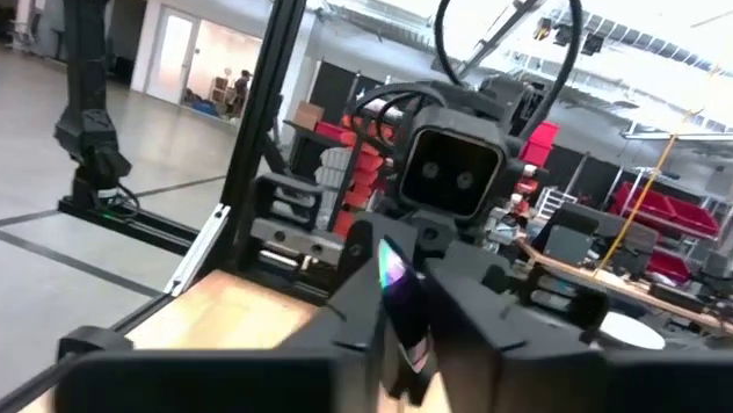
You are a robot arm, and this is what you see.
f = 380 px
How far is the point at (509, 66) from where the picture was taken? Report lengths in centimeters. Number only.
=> 453.2
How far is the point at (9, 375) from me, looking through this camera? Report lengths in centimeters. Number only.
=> 123.5
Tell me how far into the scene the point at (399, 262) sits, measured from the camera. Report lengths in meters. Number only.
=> 0.096
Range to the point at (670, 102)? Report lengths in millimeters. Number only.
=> 4223
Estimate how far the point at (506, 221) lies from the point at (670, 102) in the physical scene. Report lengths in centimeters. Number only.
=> 356.1
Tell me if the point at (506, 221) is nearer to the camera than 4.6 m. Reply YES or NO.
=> YES
